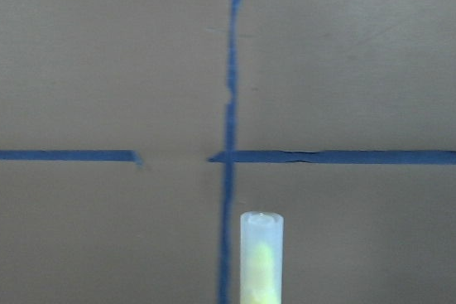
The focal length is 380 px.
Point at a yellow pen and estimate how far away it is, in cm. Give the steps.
Location: (261, 229)
Opposite edges: (240, 274), (280, 274)
Apparent size = 280 − 240 = 40 px
Real size ≈ 1.4 cm
Distance = focal length × real size ÷ apparent size = 380 × 1.4 ÷ 40 = 13.3 cm
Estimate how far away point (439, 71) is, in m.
0.28
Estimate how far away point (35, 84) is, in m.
0.40
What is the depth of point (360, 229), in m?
0.28
